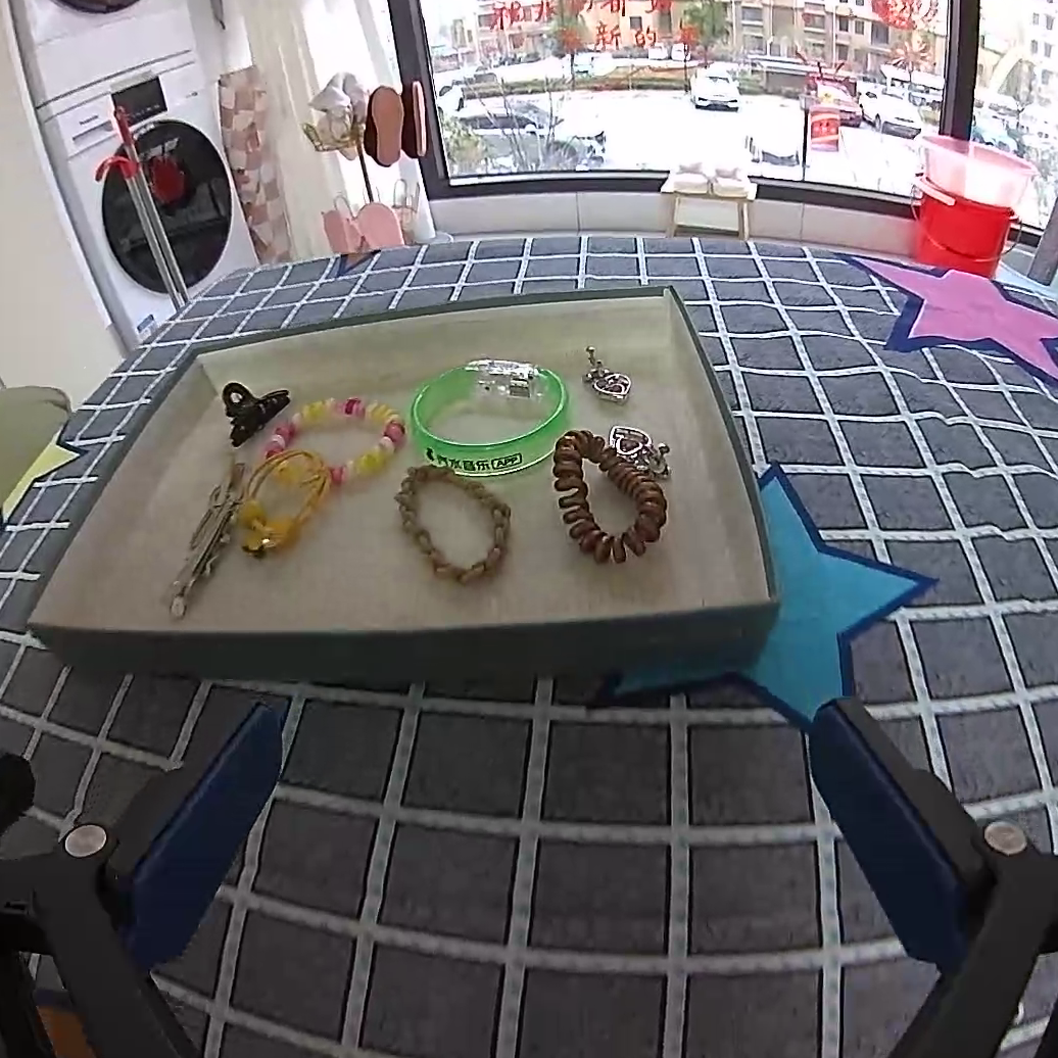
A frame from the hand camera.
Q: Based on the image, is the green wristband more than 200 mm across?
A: no
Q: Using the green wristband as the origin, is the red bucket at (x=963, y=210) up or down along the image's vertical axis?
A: up
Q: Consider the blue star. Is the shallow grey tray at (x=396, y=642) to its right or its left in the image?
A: left
